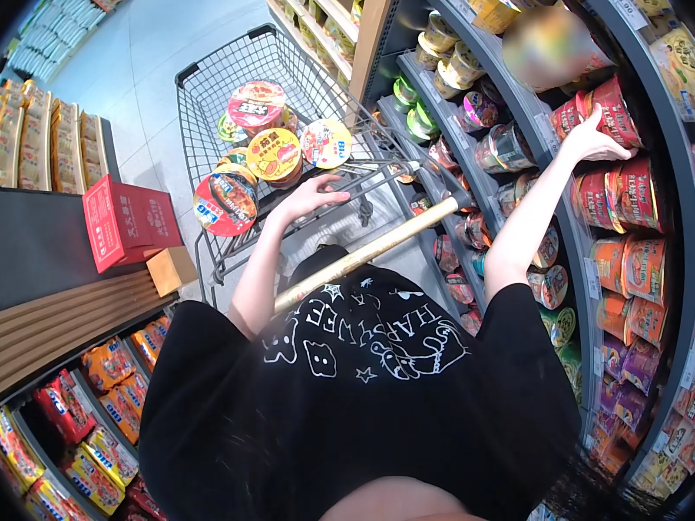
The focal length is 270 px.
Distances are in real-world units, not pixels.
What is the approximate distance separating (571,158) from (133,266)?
1.575 m

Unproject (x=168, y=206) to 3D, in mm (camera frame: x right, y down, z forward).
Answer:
(-955, -290, 1165)

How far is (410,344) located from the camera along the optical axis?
28.2 centimetres

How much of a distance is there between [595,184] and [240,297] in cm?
63.5

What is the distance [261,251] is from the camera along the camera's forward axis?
383 millimetres

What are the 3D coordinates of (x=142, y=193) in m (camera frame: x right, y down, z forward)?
(-0.953, -0.313, 0.938)

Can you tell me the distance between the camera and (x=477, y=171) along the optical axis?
0.657 m

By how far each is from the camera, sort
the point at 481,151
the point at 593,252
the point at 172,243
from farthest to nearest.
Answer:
the point at 172,243
the point at 481,151
the point at 593,252

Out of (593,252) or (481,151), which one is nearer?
(593,252)

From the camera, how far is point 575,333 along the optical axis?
661 millimetres

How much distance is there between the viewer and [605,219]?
0.312 metres

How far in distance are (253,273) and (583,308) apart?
702 mm

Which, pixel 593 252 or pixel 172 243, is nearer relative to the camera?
pixel 593 252

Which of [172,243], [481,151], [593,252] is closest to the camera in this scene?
[593,252]

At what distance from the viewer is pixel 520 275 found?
1.066 feet

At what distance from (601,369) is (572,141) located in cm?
60.7

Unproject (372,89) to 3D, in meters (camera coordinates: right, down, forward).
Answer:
(0.085, -0.622, 0.824)

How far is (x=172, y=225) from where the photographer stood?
3.881ft

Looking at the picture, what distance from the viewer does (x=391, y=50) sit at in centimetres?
59.0

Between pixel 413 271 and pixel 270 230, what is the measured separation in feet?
3.579

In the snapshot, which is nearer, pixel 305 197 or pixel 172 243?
pixel 305 197

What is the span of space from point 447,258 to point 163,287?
1.360 m

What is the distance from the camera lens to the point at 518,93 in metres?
0.362
